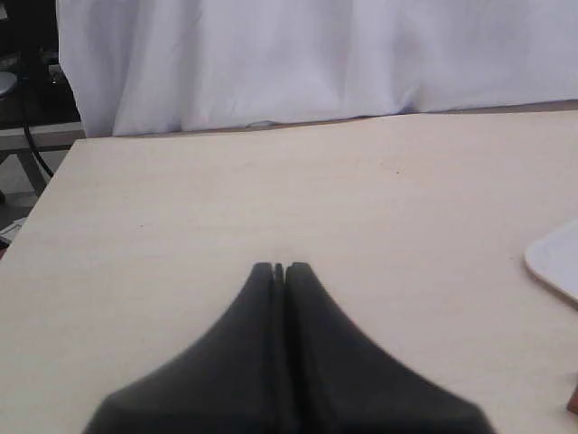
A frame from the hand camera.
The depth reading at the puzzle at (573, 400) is 28cm.
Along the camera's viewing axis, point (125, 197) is 53cm out.
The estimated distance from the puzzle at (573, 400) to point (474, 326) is 8cm.
